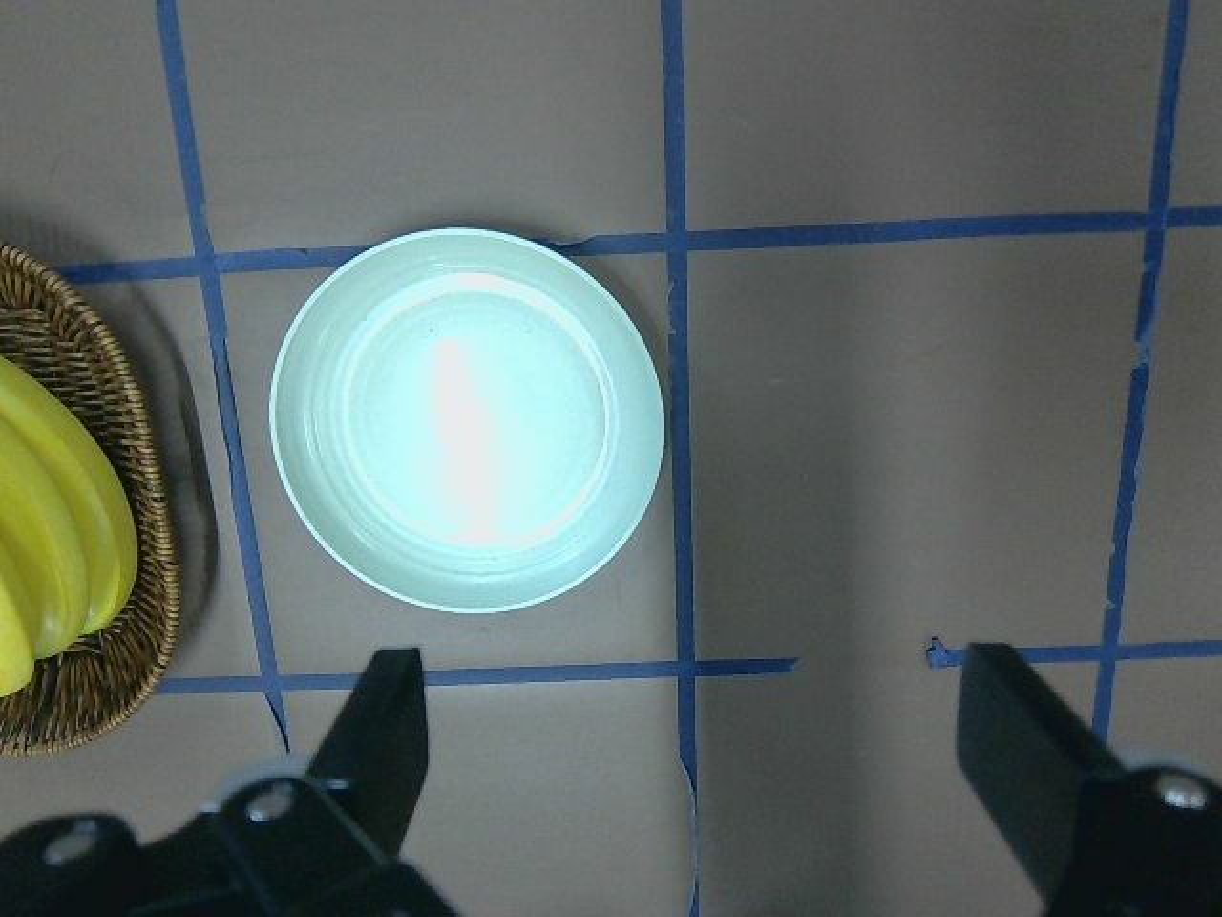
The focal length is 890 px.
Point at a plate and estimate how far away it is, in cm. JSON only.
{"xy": [468, 425], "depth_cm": 46.6}
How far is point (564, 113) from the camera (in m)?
0.431
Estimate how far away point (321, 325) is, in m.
0.441
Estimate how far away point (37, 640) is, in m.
0.426
